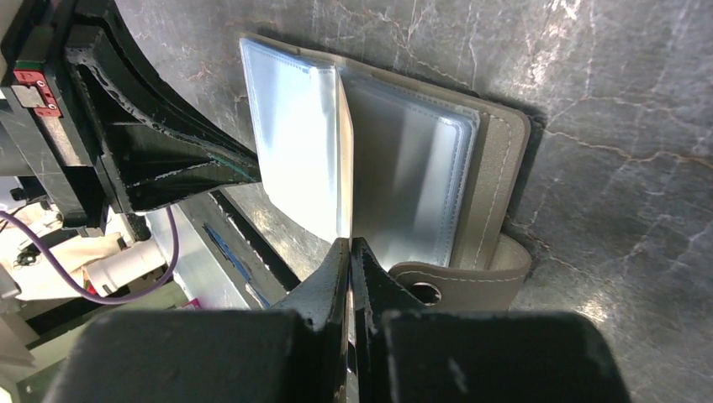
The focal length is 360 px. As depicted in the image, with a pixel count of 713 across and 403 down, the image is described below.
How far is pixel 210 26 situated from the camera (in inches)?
8.83

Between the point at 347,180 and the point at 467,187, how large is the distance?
5.2cm

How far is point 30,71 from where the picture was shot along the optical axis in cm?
12.3

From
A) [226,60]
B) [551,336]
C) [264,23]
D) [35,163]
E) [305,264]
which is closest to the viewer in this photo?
[551,336]

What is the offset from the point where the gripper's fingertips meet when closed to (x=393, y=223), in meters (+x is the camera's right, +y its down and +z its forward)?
(0.018, -0.008, 0.003)

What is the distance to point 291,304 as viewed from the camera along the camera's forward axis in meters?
0.082

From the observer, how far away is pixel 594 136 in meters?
0.088

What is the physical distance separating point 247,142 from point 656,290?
8.99 inches

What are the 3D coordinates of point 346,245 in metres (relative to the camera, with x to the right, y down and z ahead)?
(-0.003, 0.015, 0.132)

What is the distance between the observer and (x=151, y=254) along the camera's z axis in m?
0.936

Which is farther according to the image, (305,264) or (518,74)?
(305,264)

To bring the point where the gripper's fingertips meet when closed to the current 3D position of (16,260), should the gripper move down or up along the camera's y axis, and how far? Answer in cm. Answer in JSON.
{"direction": "down", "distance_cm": 16.9}

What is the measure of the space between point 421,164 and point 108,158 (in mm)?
146

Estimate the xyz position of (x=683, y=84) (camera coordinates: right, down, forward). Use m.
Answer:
(0.066, -0.024, 0.072)

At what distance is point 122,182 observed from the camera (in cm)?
18.5

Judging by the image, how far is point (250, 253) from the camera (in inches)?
13.39

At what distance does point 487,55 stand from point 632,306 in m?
0.079

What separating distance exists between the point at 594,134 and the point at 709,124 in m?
0.020

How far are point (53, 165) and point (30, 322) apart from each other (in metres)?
6.544

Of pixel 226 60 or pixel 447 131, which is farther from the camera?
pixel 226 60

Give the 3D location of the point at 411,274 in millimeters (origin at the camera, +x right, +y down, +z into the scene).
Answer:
(19, 23, 120)

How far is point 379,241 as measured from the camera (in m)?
0.164

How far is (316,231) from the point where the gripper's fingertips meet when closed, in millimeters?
57

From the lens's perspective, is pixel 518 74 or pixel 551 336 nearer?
pixel 551 336

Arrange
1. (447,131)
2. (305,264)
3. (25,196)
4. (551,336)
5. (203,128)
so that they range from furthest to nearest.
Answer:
(25,196) → (305,264) → (203,128) → (447,131) → (551,336)

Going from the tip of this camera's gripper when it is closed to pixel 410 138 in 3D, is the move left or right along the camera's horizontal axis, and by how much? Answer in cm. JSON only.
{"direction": "right", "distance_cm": 2.1}

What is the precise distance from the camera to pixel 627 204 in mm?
88
